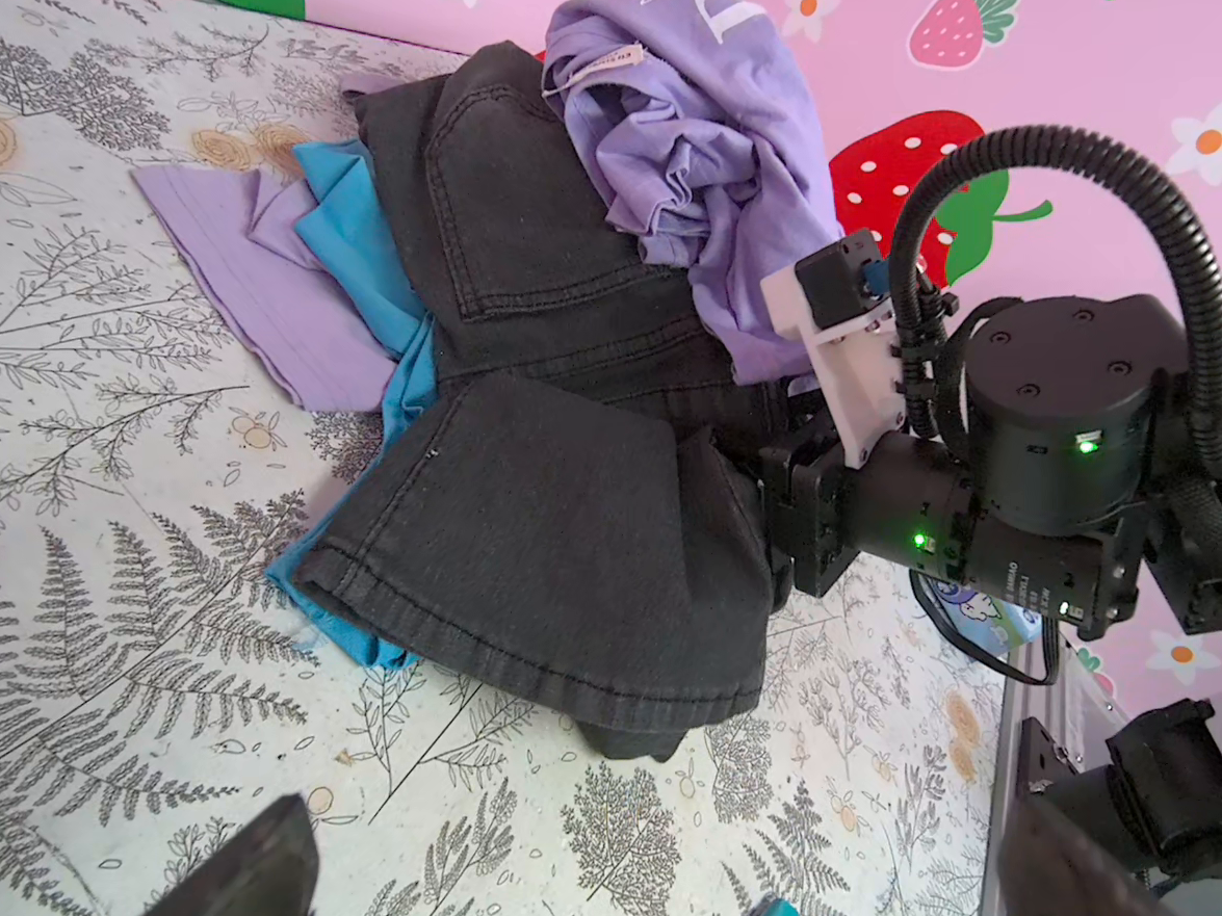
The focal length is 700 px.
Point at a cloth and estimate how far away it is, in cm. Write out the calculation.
Position in the image: (674, 79)
Endpoints: (610, 222), (817, 123)
Apparent span = sqrt((817 - 610)**2 + (222 - 123)**2) = 229 px
Real span ~ 13.0 cm
Distance from the camera = focal length * real span / apparent span = 700 * 13.0 / 229 = 39.7 cm
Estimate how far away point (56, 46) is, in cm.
34.0
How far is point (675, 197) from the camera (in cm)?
36.0
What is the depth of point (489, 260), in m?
0.35
